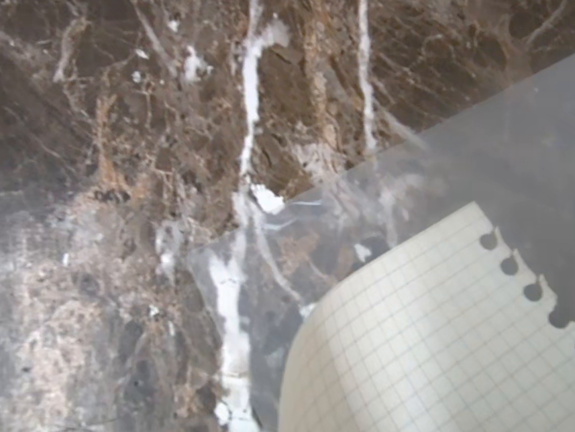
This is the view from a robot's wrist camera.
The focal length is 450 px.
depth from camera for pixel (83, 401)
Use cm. roughly 12.8 cm
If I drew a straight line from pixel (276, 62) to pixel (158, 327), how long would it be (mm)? roughly 96 mm
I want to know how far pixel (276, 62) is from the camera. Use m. roughly 0.168 m
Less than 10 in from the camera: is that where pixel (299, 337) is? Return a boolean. true
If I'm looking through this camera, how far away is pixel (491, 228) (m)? roughly 0.158 m
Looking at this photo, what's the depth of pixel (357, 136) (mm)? roughly 163 mm
